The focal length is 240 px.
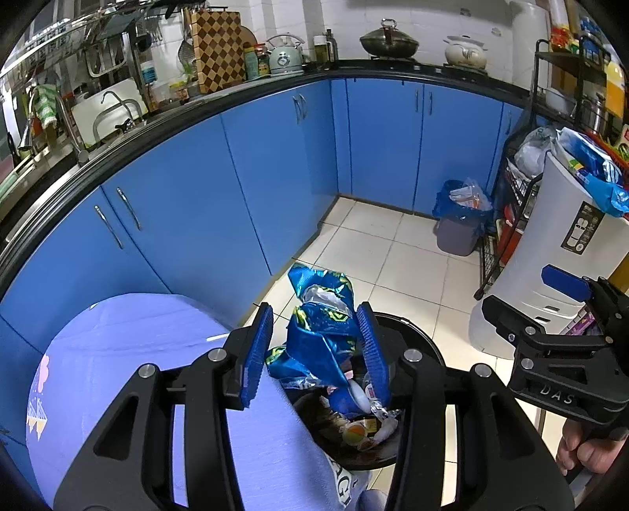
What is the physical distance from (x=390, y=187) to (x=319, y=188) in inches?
15.90

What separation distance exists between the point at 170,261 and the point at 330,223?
926 mm

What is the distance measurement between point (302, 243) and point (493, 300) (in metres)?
1.07

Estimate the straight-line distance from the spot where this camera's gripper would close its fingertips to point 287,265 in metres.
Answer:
1.01

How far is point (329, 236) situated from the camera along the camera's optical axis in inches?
49.38

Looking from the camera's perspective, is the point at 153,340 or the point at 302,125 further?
the point at 302,125

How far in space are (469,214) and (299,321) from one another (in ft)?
3.37

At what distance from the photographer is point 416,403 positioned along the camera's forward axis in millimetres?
53

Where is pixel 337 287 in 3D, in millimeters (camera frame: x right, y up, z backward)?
(12, -17, -117)

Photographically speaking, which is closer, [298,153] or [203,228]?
[203,228]

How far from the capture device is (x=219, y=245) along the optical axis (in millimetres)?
703

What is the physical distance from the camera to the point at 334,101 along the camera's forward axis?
1.05 meters

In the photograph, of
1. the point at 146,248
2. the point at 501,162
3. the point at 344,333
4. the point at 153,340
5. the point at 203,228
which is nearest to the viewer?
the point at 344,333

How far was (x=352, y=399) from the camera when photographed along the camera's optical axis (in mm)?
384

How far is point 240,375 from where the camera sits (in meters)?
0.07

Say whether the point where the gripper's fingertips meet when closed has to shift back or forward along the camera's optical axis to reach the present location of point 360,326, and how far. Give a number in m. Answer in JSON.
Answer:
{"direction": "back", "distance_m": 0.027}

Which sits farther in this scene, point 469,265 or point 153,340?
point 469,265

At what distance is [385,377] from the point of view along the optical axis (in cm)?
6.7

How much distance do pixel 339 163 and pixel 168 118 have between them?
3.348ft

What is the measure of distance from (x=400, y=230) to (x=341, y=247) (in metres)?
0.34

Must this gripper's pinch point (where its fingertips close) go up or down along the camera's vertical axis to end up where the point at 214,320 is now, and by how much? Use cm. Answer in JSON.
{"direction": "down", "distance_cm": 4.7}

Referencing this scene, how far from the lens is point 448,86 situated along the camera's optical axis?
723 mm

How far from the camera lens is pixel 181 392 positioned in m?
0.06

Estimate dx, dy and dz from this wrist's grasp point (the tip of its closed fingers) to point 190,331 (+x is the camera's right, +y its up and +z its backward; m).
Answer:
(-0.150, -0.061, -0.128)

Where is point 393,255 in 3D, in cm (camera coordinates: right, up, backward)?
(38.3, -1.1, -111.0)

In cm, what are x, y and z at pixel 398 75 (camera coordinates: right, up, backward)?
(37.0, 77.5, -80.1)

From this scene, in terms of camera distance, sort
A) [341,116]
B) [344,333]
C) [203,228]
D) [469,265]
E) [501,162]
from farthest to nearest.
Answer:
[341,116], [469,265], [501,162], [203,228], [344,333]
